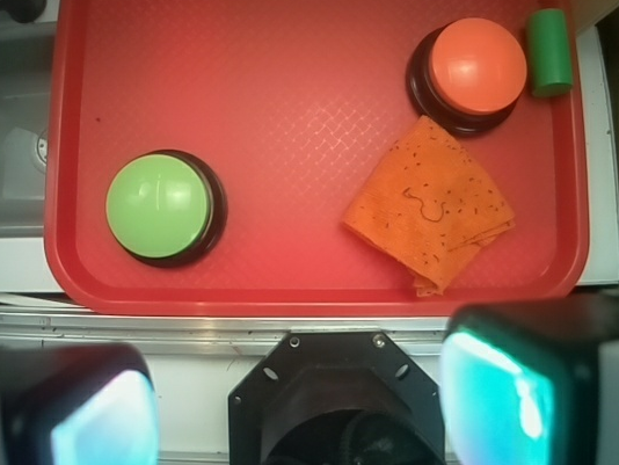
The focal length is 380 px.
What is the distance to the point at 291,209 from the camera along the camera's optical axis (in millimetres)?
291

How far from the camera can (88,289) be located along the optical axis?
0.899 feet

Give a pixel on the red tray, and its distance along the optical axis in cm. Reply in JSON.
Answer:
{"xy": [297, 86], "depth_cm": 29.5}

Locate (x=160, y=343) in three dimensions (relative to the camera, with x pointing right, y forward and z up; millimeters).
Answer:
(-111, 281, -83)

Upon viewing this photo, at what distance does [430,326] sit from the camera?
0.285m

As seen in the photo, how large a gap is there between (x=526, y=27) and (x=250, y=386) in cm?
34.9

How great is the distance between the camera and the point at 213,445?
28.0 centimetres

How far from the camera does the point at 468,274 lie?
11.52 inches

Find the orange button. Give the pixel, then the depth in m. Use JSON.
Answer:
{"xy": [479, 64], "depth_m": 0.262}

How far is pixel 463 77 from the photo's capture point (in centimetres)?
26.3

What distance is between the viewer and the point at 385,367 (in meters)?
0.272

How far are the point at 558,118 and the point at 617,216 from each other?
0.311ft

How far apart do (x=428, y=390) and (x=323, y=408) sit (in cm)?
10.4

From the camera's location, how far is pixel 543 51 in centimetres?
27.9

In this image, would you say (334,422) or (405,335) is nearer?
(334,422)

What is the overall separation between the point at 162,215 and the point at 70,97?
129 millimetres

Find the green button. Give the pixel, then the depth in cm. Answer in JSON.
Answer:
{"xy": [158, 205], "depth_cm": 25.5}

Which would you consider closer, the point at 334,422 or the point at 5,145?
the point at 334,422

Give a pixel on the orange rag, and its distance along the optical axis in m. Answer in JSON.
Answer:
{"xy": [429, 203], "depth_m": 0.255}

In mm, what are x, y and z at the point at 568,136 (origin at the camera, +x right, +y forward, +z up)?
(201, 288, 75)
